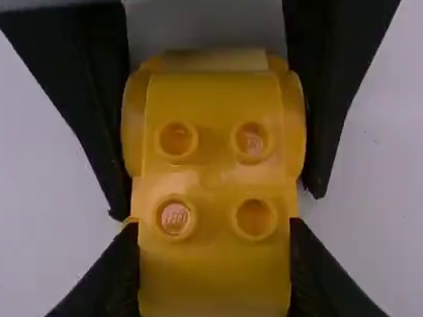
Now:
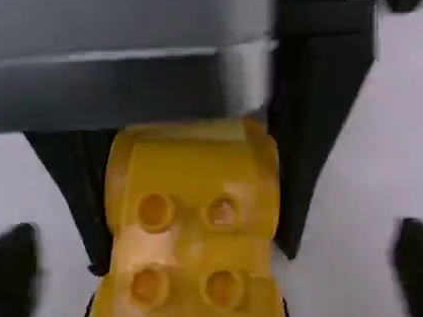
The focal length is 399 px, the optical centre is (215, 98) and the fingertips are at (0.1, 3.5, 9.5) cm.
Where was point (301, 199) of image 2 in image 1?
[329, 131]
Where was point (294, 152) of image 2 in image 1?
[320, 84]
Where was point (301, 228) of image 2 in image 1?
[330, 161]
